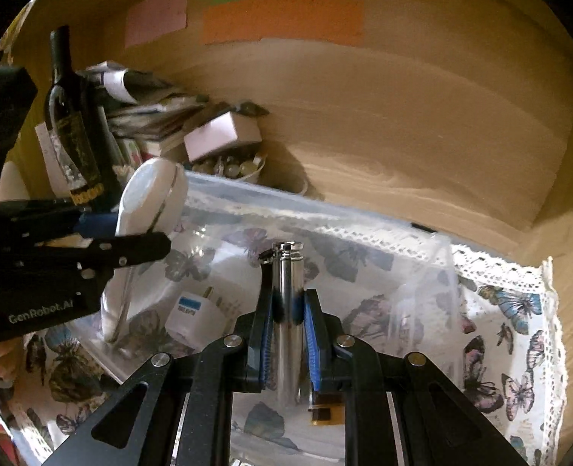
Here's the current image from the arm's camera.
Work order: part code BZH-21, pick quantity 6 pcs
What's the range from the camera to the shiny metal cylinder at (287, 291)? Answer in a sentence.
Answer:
The camera is 10.8 cm from the shiny metal cylinder at (287, 291).
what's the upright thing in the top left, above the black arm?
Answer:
a dark bottle
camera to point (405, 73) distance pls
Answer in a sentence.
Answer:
Point (405, 73) sits about 18.7 cm away.
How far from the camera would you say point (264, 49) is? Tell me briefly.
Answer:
Roughly 21.9 cm from the viewpoint.
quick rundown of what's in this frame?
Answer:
A clear plastic bin sits on a patterned cloth, with a shiny metal cylinder, a white plug-like piece and some dark items in or over it. Black gripper parts come in from the bottom and the left, and the left one is by a long white object. Behind the bin are a dark bottle, assorted clutter and a brown wooden panel.
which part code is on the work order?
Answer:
The part code is BZH-21.
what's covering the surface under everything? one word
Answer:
Tablecloth
